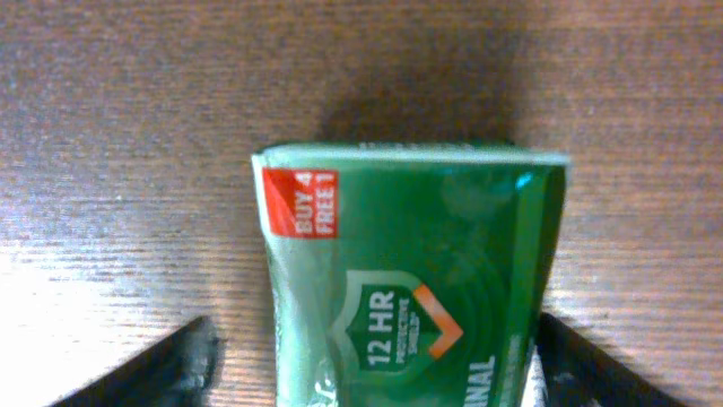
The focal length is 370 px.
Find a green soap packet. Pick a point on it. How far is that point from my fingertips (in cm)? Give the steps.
Where the fingertips would meet: pixel (357, 337), depth ~ 9.5 cm
Green soap packet: pixel (410, 227), depth ~ 6.0 cm
Forward = object depth - fingertip depth = 6.0 - 9.5 = -3.5 cm
Right of the fingertips ~ 0.9 cm
Down from the fingertips ~ -3.1 cm
Distance = sqrt(forward**2 + right**2 + down**2) = sqrt((-3.5)**2 + 0.9**2 + (-3.1)**2) = 4.8 cm
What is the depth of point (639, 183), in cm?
8.7
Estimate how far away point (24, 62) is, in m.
0.084
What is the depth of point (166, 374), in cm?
7.3
